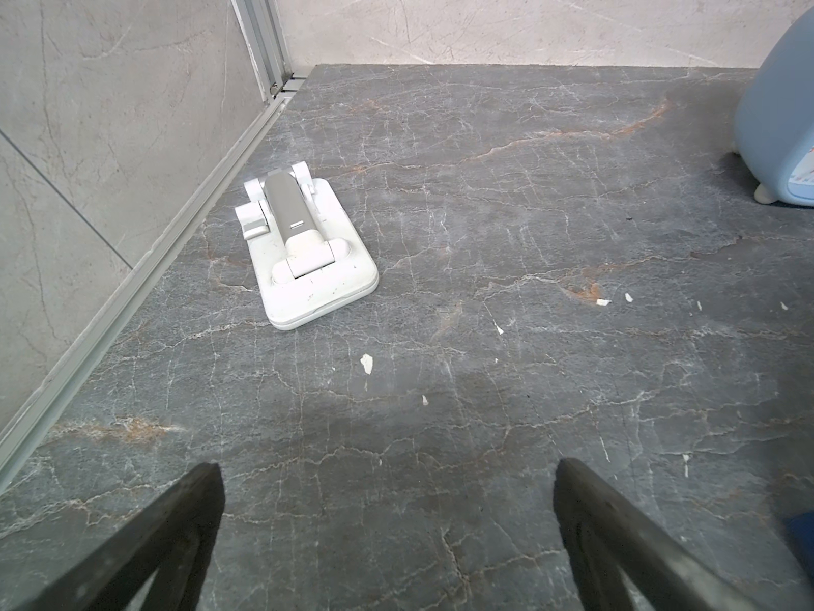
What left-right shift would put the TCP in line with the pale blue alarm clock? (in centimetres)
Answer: Measured left/right from the fingertips, the pale blue alarm clock sits 21.7cm to the right.
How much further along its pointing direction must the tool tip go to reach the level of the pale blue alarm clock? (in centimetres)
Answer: To be level with the pale blue alarm clock, the gripper must still advance 14.5cm.
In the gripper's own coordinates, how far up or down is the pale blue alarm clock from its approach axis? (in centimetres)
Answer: Measured in the wrist cam image, the pale blue alarm clock's vertical distance from the end effector's aim line is 8.8cm up.
